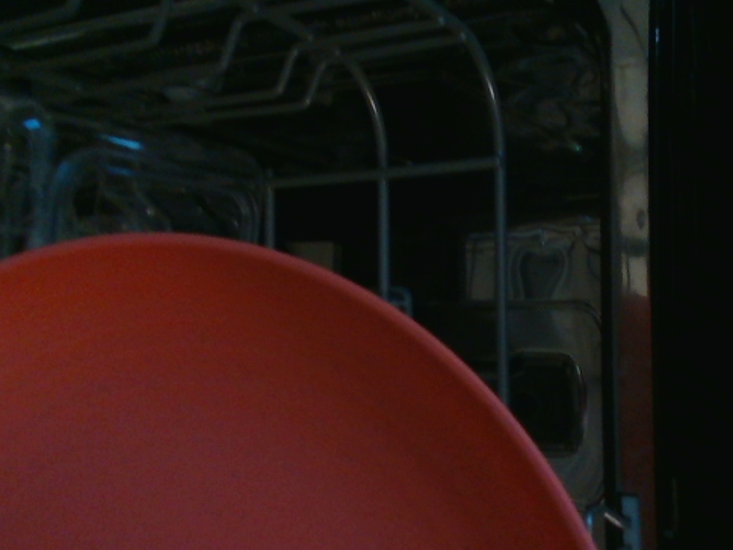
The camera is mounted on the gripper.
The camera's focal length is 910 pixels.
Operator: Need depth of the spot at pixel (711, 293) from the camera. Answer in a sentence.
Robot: Measured from the camera, the spot at pixel (711, 293) is 11.5 inches away.
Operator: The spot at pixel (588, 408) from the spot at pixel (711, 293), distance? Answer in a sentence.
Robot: Taking depth into account, the spot at pixel (588, 408) and the spot at pixel (711, 293) are 22.2 inches apart.
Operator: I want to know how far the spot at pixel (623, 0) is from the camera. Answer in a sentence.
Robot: The range from the camera to the spot at pixel (623, 0) is 12.5 inches.
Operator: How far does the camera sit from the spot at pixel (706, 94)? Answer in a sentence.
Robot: The spot at pixel (706, 94) sits 11.5 inches from the camera.
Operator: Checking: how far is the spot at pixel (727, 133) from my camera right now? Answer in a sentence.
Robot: The spot at pixel (727, 133) has a depth from the camera of 11.3 inches.
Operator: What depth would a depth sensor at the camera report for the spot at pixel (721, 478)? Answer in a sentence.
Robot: The estimated depth of the spot at pixel (721, 478) from the camera is 11.6 inches.
